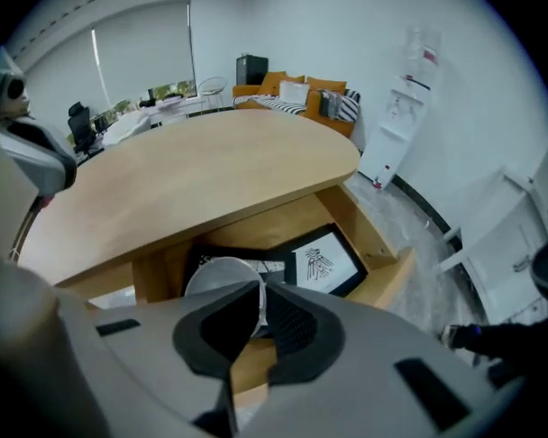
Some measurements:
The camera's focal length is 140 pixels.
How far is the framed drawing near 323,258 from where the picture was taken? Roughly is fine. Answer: 21 cm
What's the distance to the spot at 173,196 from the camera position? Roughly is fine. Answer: 13 cm
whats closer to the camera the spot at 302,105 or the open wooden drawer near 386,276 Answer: The open wooden drawer near 386,276
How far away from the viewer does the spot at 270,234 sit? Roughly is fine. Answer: 23 cm
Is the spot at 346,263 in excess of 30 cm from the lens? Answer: Nope
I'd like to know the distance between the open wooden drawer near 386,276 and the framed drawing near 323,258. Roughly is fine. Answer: 10 cm
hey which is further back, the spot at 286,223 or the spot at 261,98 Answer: The spot at 261,98
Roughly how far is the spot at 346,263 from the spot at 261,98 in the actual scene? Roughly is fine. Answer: 186 cm
